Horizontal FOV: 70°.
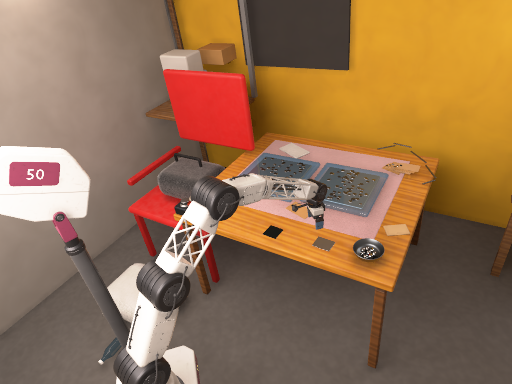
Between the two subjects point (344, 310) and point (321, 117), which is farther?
point (321, 117)

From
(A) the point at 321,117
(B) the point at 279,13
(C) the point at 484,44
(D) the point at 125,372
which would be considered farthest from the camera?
(A) the point at 321,117

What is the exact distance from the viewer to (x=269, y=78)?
327.2 centimetres

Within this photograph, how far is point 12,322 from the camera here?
8.838 feet

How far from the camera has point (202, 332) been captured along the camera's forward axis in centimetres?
245.4

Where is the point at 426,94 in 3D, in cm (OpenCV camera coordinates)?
(125.0, -71.5, 266.0)

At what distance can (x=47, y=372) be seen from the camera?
2.349m

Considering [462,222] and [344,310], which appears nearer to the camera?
[344,310]

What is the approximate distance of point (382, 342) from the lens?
7.356 ft

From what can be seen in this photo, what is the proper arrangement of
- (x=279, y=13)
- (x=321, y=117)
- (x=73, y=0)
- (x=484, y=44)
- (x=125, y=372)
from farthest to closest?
(x=321, y=117), (x=279, y=13), (x=73, y=0), (x=484, y=44), (x=125, y=372)

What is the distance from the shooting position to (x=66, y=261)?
9.750 ft

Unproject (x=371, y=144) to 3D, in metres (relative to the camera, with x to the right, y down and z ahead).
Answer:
(0.989, -0.407, 3.108)

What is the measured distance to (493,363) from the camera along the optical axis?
6.760ft

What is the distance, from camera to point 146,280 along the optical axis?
118.5 cm

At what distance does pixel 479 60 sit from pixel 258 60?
168.4 centimetres

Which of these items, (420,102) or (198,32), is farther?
(198,32)

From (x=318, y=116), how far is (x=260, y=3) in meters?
1.036

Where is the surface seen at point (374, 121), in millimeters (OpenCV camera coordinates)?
(974, -579, 2981)

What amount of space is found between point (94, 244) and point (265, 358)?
1829 millimetres

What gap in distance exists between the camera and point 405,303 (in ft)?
8.033

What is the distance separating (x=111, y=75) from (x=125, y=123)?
0.415 metres

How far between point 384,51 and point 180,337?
8.136ft

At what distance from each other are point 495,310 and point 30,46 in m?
3.487
